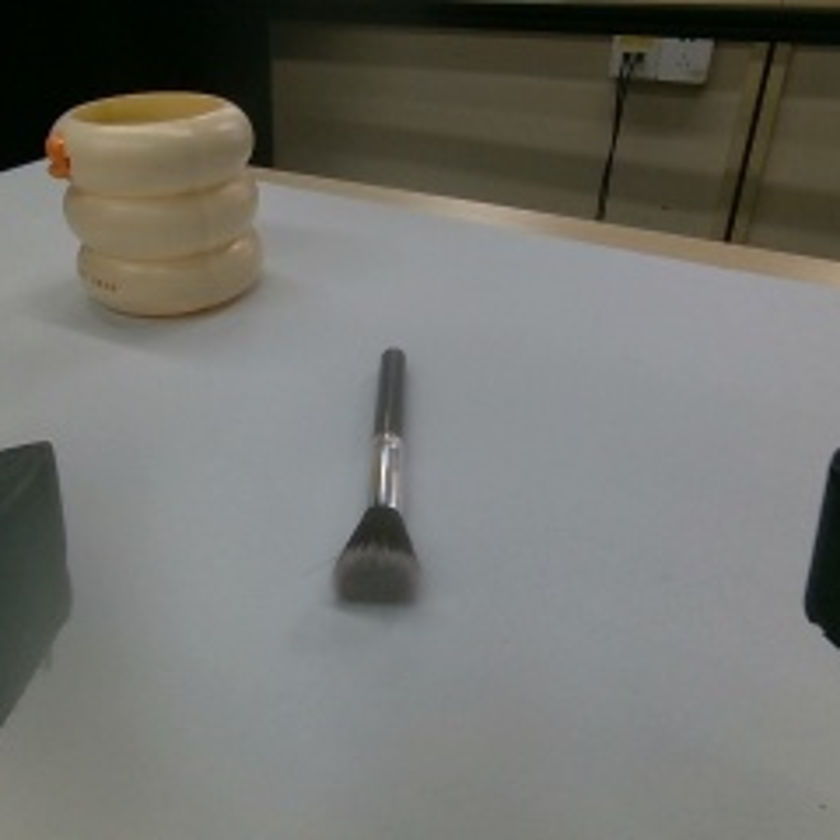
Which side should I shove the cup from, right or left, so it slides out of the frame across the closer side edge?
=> right
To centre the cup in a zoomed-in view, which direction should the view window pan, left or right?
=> left
